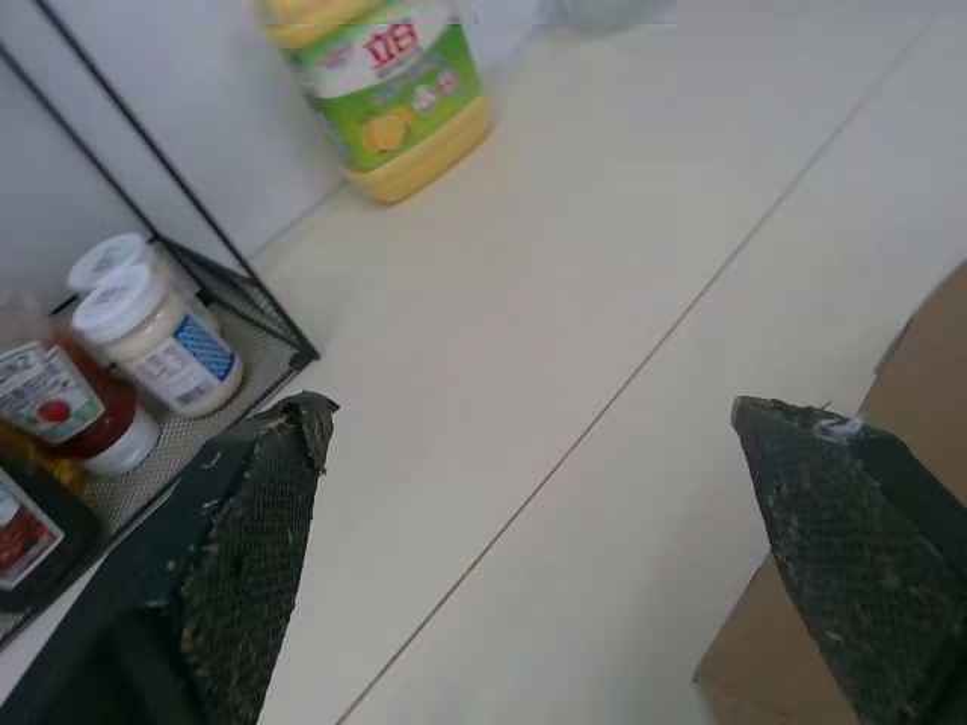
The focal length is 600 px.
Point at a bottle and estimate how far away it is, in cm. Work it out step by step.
Position in the image: (384, 68)
Edge pixels: (314, 109), (463, 28)
Apparent size = √((463 − 314)² + (109 − 28)²) = 170 px
Actual size ≈ 13.9 cm
Distance from the camera = focal length × actual size ÷ apparent size = 600 × 13.9 ÷ 170 = 49.1 cm
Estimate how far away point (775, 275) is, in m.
0.32
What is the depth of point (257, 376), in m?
0.42
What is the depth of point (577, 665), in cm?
22.6
